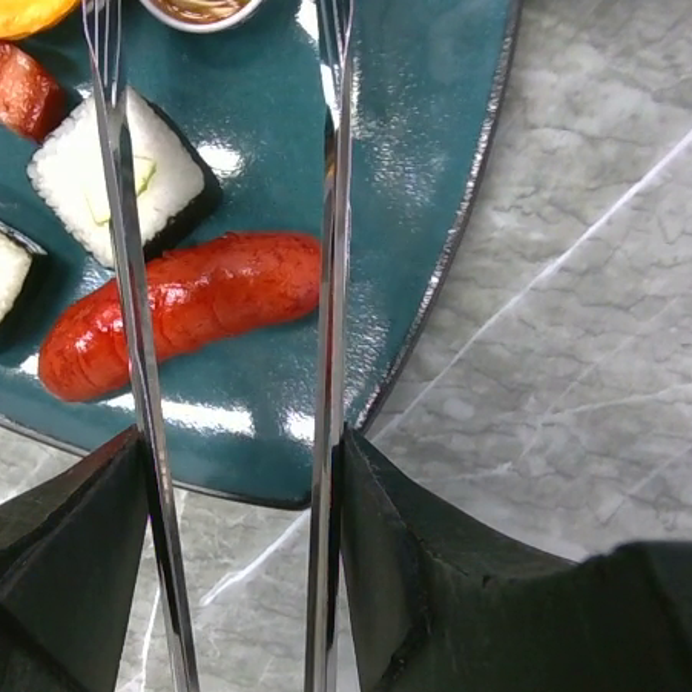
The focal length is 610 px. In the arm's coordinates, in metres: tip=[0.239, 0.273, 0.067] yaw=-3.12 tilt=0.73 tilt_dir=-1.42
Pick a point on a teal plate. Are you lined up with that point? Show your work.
Teal plate: at (240, 91)
Spot straight below the gripper: (262, 404)
Error right in the image ≈ -0.008 m
Error up in the image ≈ 0.094 m
Image right, in the arm's axes = (cos(yaw), sin(yaw)) = (cos(-3.12), sin(-3.12)) = (-1.000, -0.022)
Image up, in the arm's axes = (-sin(yaw), cos(yaw)) = (0.022, -1.000)
Move = error right · image right + error up · image up = -0.008 · (-1.000, -0.022) + 0.094 · (0.022, -1.000) = (0.010, -0.094) m
Target = tip + move = (0.239, 0.273) + (0.010, -0.094) = (0.249, 0.179) m
Distance to move = √(0.010² + (-0.094)²) = 0.095 m
Lined up (within 0.02 m)? 0.095 ≥ 0.02, so no
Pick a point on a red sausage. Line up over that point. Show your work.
Red sausage: at (226, 287)
Spot straight below the gripper: (262, 404)
Error right in the image ≈ -0.008 m
Error up in the image ≈ 0.037 m
Image right, in the arm's axes = (cos(yaw), sin(yaw)) = (cos(-3.12), sin(-3.12)) = (-1.000, -0.022)
Image up, in the arm's axes = (-sin(yaw), cos(yaw)) = (0.022, -1.000)
Move = error right · image right + error up · image up = -0.008 · (-1.000, -0.022) + 0.037 · (0.022, -1.000) = (0.009, -0.037) m
Target = tip + move = (0.239, 0.273) + (0.009, -0.037) = (0.248, 0.236) m
Distance to move = √(0.009² + (-0.037)²) = 0.038 m
Lined up to begin with (within 0.02 m)? 0.038 ≥ 0.02, so no
